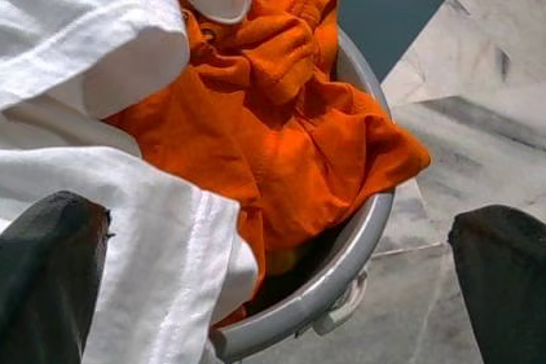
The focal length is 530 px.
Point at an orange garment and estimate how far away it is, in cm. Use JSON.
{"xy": [255, 123], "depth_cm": 31.0}
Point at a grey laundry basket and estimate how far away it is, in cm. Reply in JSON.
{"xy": [240, 340], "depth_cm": 24.1}
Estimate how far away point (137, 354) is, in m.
0.186
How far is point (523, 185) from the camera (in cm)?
108.2
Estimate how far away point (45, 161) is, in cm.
18.9
